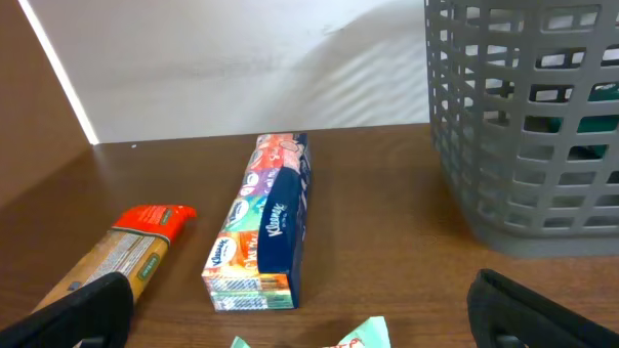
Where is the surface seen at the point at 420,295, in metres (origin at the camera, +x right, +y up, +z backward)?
(0.096, -0.105, -0.288)

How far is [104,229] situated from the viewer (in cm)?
42.4

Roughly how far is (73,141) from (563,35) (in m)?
0.754

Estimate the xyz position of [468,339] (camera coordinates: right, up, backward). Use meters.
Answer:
(0.120, -0.125, -0.250)

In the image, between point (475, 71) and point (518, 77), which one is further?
point (475, 71)

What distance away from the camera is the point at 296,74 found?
57.9 centimetres

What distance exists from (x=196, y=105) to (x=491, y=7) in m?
0.525

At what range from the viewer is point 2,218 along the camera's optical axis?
47.7 cm

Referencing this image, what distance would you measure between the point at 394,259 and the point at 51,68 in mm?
673

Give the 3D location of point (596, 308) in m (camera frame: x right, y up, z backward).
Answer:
(0.225, -0.106, -0.259)

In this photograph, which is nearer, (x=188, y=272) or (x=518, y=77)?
(x=518, y=77)

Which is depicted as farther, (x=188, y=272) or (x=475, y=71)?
(x=188, y=272)

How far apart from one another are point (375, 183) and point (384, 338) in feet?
0.822

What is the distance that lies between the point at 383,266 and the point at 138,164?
1.532ft

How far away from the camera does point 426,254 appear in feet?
1.078

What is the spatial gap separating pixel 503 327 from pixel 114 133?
0.749 metres

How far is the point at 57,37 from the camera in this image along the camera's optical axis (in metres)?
0.582

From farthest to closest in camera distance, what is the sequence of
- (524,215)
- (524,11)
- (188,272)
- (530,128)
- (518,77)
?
(188,272), (524,215), (530,128), (518,77), (524,11)

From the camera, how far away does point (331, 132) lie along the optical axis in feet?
1.992

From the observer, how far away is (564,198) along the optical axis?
28.2 centimetres

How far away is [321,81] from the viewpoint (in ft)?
1.905

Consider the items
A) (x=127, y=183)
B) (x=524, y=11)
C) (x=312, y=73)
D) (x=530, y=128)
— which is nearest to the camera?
(x=524, y=11)

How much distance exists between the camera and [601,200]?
27.8cm
